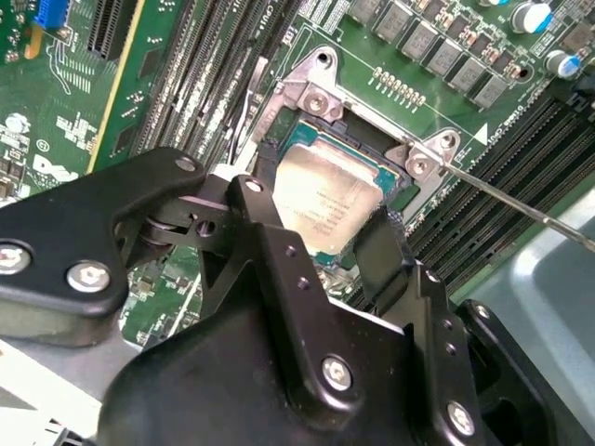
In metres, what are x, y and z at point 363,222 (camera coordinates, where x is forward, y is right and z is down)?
(0.155, 0.028, 0.001)

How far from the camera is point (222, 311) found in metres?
0.072

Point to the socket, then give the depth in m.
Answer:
(364,139), 0.142 m

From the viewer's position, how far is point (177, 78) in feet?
0.429

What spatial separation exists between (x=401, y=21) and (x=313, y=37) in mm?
28

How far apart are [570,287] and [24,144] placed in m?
0.227

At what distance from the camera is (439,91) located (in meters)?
0.131

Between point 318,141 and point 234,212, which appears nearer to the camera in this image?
point 234,212

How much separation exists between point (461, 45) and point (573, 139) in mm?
58

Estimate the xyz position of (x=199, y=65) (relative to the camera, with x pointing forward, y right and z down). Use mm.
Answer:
(129, -34, -55)

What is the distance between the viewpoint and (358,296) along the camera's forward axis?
184 mm

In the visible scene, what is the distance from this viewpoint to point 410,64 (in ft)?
0.416

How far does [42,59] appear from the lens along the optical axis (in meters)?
0.133

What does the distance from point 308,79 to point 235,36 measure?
2.8 cm

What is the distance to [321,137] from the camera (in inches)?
5.45

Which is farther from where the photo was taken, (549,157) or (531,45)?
(549,157)

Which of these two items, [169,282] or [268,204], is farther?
[169,282]

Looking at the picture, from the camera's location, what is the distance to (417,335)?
8.9cm
